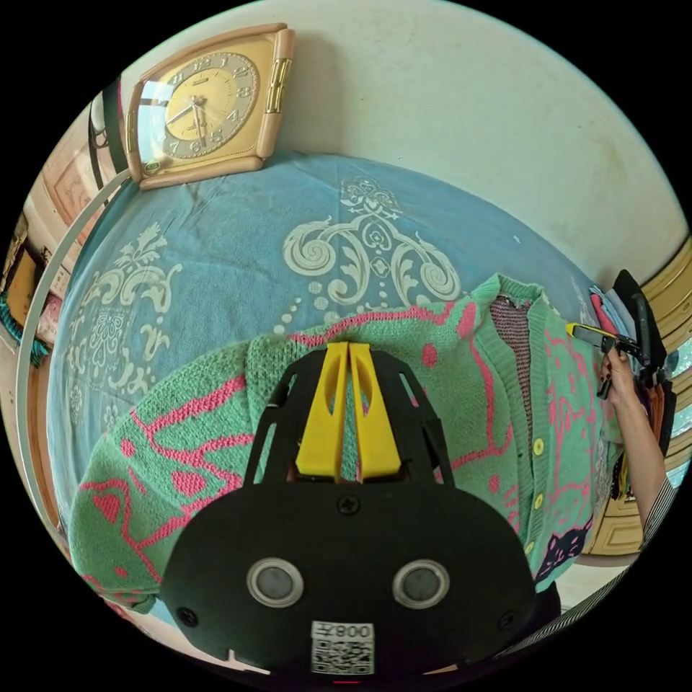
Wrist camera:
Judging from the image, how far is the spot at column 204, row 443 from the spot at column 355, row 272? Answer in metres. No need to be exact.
0.25 m
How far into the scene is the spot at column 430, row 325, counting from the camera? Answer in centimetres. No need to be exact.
21 cm
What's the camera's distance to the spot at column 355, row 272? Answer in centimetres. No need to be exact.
25 cm
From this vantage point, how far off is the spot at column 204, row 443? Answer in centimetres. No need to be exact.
14 cm
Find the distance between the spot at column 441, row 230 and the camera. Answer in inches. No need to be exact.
12 in
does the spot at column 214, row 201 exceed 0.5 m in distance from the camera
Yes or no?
no
